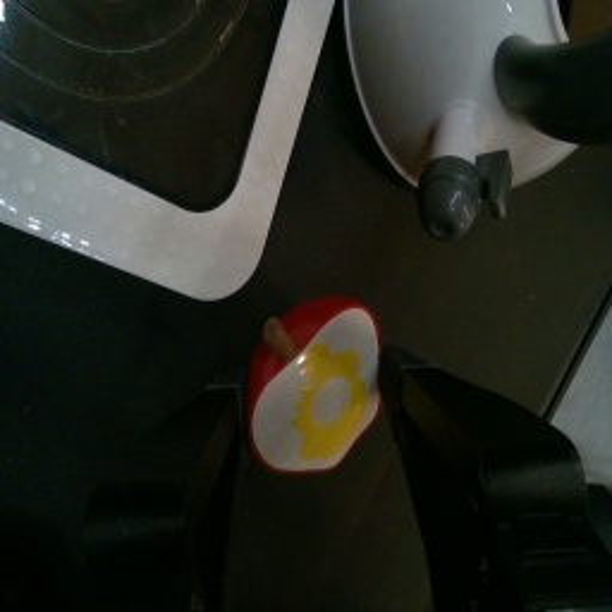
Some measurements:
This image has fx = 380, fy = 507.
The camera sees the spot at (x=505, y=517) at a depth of 7.2 cm.
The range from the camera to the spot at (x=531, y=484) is 7.2 cm.
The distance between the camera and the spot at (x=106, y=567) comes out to 6.9 cm.
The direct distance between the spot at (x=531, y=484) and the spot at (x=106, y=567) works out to 8.2 cm.
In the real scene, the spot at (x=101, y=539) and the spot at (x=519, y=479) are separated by 8.0 cm, point to point.
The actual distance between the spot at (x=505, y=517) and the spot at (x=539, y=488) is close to 0.8 cm.
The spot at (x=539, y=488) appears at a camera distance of 7.2 cm.
